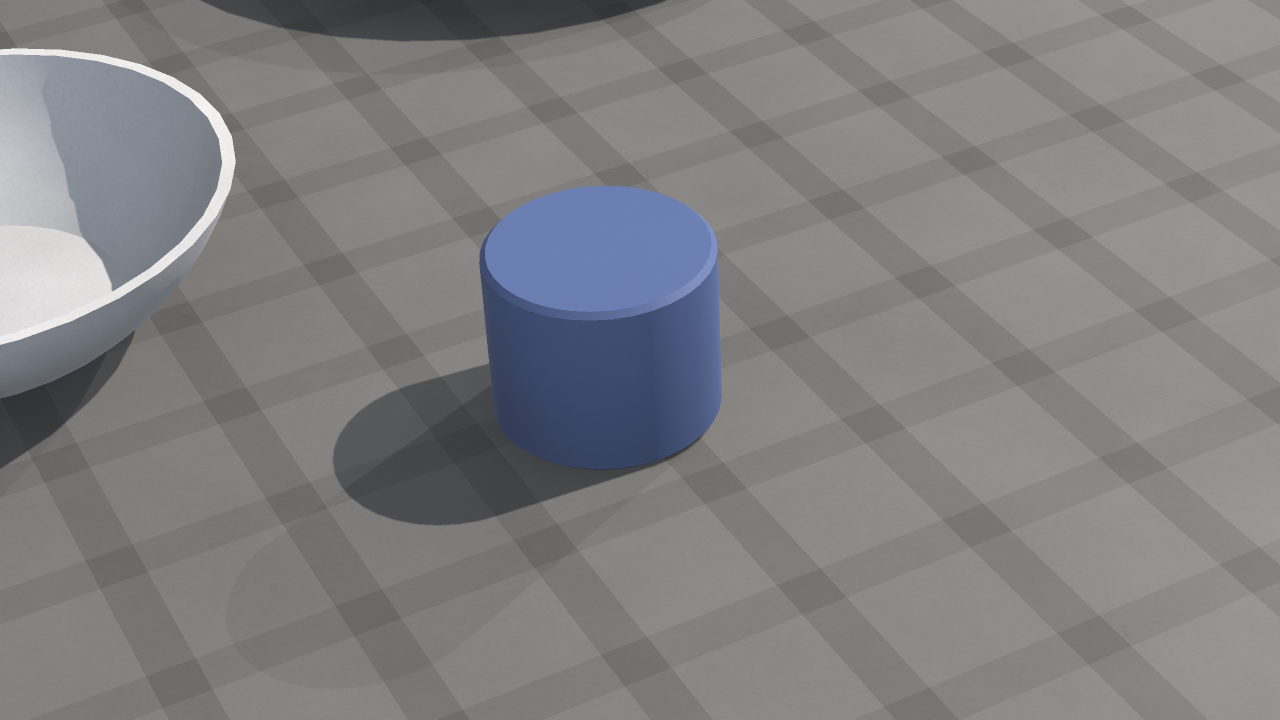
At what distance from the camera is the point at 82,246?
1.835 feet

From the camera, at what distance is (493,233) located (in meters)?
0.490

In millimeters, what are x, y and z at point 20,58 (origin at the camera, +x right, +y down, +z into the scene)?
(-150, -73, 571)

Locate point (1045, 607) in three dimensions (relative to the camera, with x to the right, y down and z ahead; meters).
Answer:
(0.077, 0.047, 0.450)

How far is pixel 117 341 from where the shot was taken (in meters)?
0.507

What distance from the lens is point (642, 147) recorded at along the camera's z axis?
59.3 cm

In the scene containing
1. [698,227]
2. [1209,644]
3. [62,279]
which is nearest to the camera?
[1209,644]

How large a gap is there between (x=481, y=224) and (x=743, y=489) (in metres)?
0.119

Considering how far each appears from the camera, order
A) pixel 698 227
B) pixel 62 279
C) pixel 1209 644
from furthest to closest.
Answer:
pixel 62 279
pixel 698 227
pixel 1209 644

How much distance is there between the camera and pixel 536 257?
18.98 inches

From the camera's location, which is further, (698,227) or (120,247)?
(120,247)

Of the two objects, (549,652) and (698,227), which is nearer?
(549,652)

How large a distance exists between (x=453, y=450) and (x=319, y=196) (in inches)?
4.32

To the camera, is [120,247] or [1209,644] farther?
[120,247]

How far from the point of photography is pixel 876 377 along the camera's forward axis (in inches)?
20.13

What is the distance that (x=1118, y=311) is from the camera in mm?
527

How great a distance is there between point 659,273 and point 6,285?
6.58 inches

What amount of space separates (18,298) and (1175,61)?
299 millimetres

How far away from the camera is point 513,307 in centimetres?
47.2

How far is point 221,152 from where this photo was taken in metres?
0.530

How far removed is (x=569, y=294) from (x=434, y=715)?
0.090 m

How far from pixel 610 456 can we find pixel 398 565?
50 mm

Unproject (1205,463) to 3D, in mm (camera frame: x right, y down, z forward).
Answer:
(116, 21, 483)
